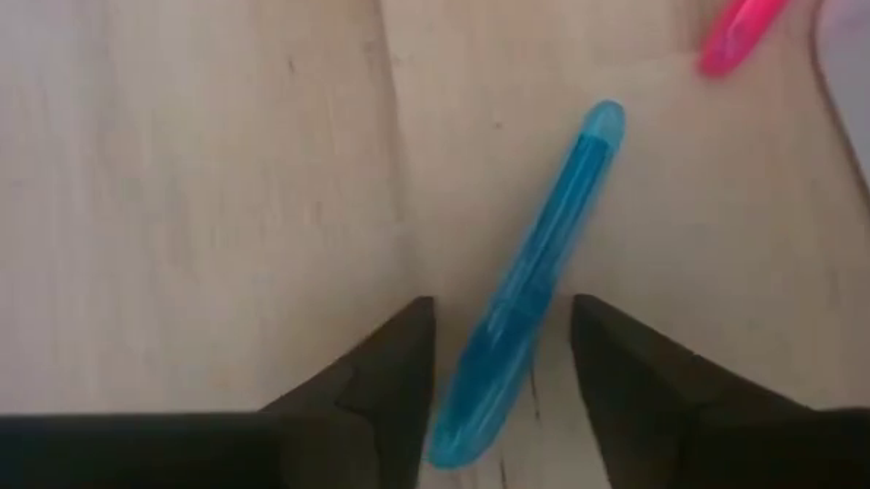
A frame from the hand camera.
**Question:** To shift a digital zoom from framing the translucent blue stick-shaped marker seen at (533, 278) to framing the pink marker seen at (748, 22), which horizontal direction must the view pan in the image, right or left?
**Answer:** right

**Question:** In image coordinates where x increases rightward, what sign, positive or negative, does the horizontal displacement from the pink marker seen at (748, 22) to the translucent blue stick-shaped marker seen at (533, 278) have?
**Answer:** negative

